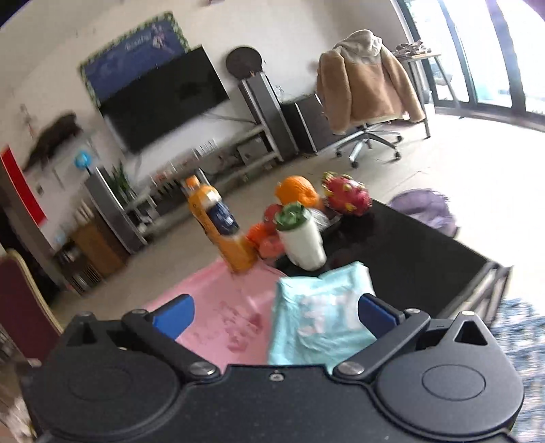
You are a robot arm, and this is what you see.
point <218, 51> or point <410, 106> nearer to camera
That would be point <410, 106>.
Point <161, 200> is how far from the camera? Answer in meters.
Its depth is about 2.43 meters.
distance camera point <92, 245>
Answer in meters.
Estimated at 2.05 meters.
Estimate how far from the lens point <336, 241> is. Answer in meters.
0.66 meters from the camera.
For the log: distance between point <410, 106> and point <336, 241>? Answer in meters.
That's roughly 1.43 meters.
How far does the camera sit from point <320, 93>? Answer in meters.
Approximately 1.53 meters.
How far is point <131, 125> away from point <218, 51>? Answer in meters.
Approximately 1.16 meters.
